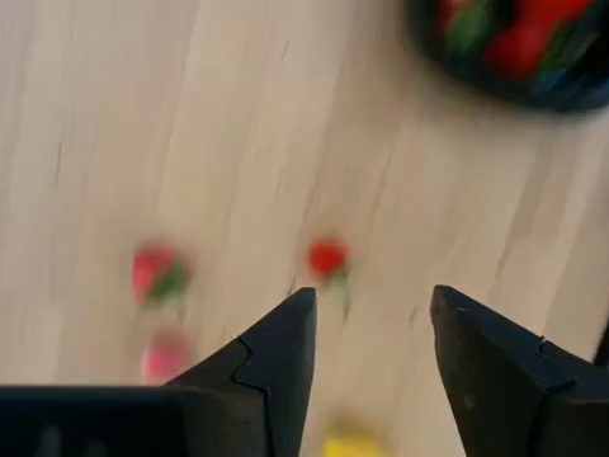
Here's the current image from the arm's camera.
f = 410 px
1. Give me the range from the camera to the point at (x=277, y=358). In centimetres, please. Tell me briefly.
6.9 centimeters.
2. The point at (x=345, y=272) is how far from the camera in centimetres? Answer in a sentence.
It's roughly 28.6 centimeters from the lens.
3. How distant is the point at (x=34, y=236) from the small strawberry near (x=325, y=258) in centimetres? Tell me briefly.
Best guess: 19.1 centimeters.
